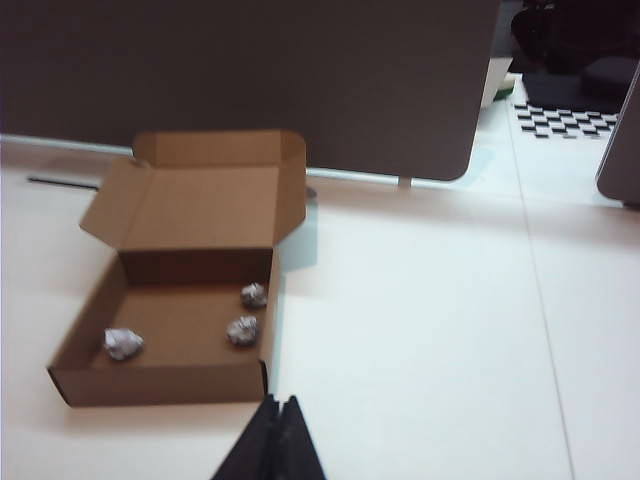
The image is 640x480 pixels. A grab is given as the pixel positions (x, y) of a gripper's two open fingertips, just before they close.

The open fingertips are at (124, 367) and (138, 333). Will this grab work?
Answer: Yes

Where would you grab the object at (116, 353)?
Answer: [[116, 373], [131, 327]]

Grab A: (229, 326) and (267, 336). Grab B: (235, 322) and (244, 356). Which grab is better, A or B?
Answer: B

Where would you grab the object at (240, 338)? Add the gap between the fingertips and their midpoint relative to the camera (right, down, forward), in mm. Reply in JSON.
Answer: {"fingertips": [[233, 318], [242, 361]], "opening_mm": 68, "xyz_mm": [-101, 116, 525]}

